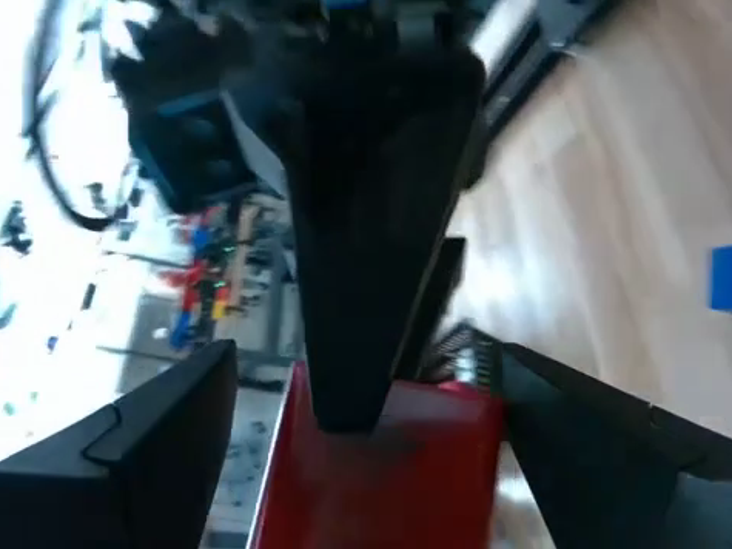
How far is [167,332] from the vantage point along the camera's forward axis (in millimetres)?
3890

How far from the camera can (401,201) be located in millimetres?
107

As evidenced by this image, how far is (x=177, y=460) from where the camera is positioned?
0.064m

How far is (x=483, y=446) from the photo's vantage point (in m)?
0.098

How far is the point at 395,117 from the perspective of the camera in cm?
11.1

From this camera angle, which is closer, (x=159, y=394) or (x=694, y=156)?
(x=159, y=394)

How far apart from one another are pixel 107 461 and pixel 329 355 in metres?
0.047

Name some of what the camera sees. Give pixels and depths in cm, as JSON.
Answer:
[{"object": "red block", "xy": [375, 461], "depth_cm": 9.6}]

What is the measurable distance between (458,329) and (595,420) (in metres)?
0.398

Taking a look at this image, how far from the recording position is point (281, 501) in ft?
0.303

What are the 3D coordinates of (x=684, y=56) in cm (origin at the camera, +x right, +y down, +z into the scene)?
(21.6, -14.8, 35.2)

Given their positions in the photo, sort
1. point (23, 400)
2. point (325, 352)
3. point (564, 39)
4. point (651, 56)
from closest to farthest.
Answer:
point (325, 352)
point (651, 56)
point (564, 39)
point (23, 400)

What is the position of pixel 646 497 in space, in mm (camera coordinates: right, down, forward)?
(35, 28, 65)

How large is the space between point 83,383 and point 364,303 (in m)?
4.372

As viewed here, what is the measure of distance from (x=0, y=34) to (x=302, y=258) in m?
4.722

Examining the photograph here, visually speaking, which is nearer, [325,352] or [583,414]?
[583,414]

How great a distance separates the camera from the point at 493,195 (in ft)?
1.794

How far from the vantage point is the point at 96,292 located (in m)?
3.896
